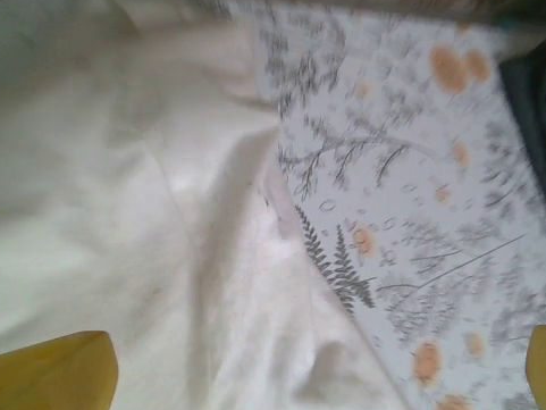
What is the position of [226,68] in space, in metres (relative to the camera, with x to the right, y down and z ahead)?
(-0.024, -0.071, 0.231)

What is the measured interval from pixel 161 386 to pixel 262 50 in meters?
0.174

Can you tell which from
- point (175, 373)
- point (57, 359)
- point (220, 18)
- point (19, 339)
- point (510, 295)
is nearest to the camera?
point (57, 359)

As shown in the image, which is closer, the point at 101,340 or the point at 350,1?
the point at 101,340

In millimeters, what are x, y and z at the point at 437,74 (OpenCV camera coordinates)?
(122, -97, 315)

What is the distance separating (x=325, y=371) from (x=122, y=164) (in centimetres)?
13.9

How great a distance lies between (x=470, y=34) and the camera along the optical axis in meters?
0.347

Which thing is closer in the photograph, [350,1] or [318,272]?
[318,272]

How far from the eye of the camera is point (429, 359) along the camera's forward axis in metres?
0.256

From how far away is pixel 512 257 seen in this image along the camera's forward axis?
1.028 ft

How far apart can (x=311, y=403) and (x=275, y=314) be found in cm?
4.7

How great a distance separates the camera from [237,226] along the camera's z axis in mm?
216

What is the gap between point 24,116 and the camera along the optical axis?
183mm

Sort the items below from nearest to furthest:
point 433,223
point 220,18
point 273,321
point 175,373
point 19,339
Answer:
point 19,339 < point 175,373 < point 273,321 < point 220,18 < point 433,223

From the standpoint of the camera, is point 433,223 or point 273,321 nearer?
point 273,321

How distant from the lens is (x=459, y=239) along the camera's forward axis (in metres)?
0.289

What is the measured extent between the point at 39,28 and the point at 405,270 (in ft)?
0.731

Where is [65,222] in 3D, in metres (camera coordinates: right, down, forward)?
(-0.081, 0.006, 0.182)

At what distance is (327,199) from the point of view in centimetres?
24.5

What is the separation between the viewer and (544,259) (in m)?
0.333

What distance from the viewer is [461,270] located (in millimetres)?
284

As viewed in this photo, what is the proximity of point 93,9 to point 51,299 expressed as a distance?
0.128m

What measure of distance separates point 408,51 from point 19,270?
0.267m
